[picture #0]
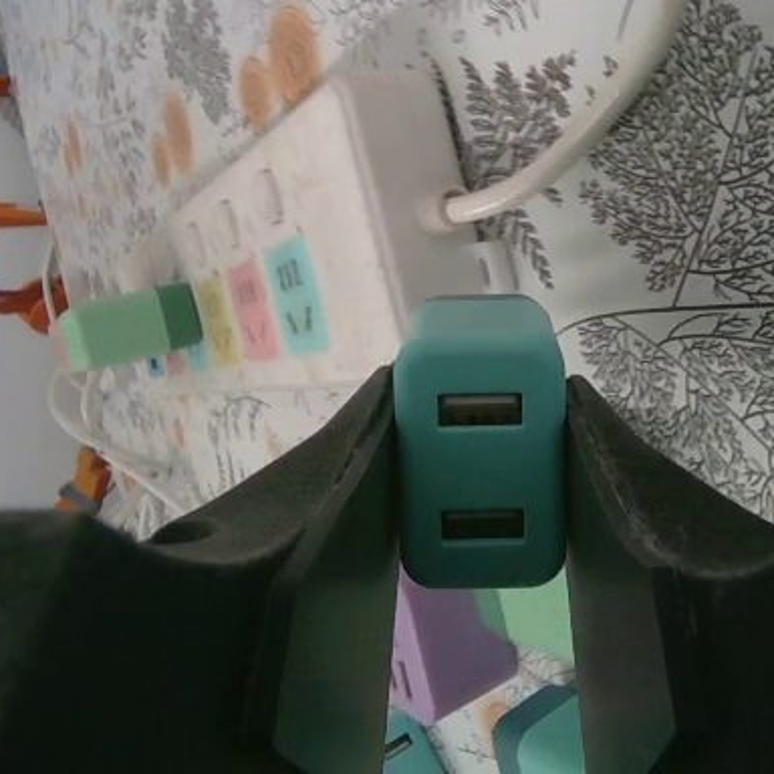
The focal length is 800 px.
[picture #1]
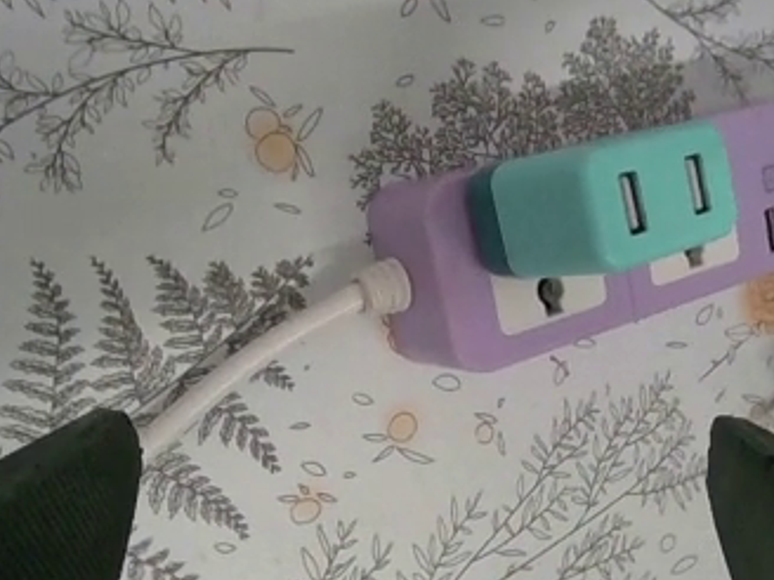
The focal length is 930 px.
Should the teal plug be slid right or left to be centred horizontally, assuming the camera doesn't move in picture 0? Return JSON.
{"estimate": "right"}
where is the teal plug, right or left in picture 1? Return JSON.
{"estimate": "right"}
